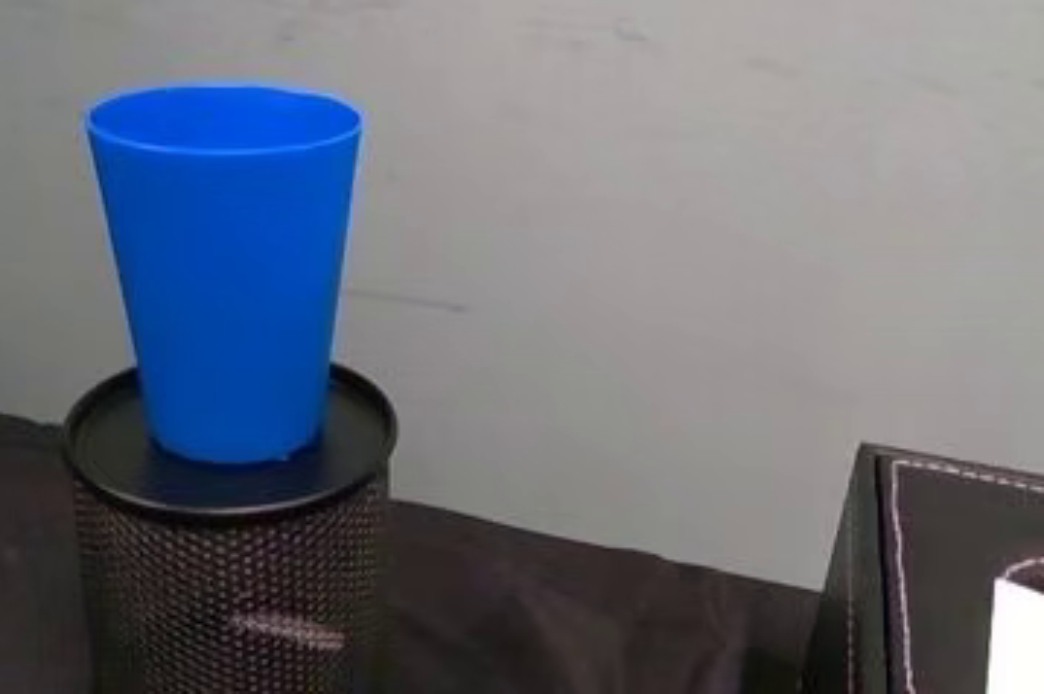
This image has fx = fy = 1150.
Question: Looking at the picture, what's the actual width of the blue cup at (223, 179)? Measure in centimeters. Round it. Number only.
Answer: 5

